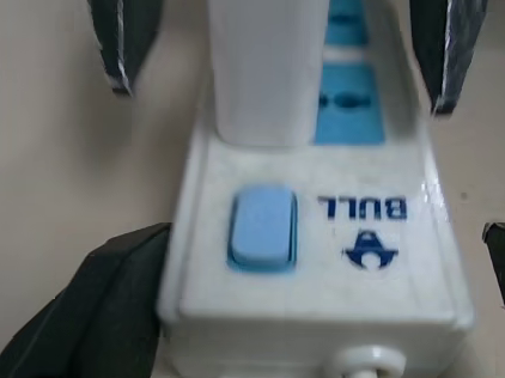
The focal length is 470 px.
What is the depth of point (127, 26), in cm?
10.1
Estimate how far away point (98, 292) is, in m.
0.077
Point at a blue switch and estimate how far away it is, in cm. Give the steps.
Pixel: (262, 225)
Opposite edges: (230, 227), (296, 229)
Span in pixels = sqrt((296 - 230)^2 + (229 - 227)^2) = 66 px
Actual span: about 1.2 cm
Distance from the camera = focal length * actual span / span in pixels = 470 * 1.2 / 66 = 8.5 cm
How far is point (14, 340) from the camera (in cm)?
6.8
